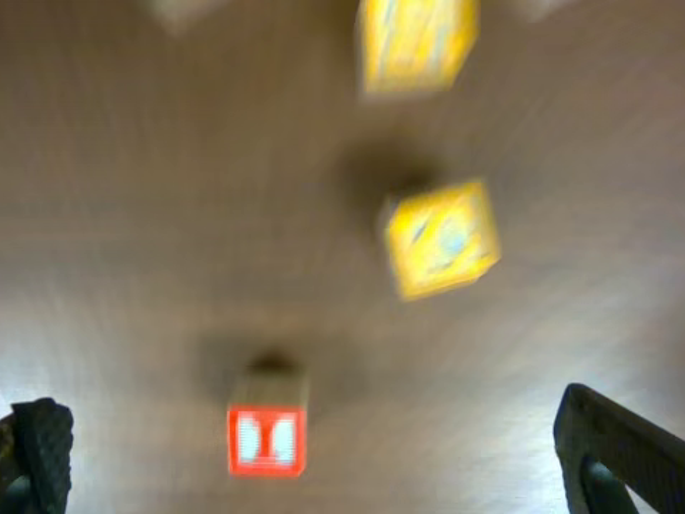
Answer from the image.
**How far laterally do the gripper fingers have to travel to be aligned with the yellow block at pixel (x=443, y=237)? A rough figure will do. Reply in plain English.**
Estimate: 2 inches to the right.

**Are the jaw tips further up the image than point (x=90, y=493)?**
Yes.

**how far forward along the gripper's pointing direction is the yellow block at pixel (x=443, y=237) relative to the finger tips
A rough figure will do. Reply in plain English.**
Roughly 3 inches.

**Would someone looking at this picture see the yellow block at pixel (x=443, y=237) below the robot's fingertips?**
No.

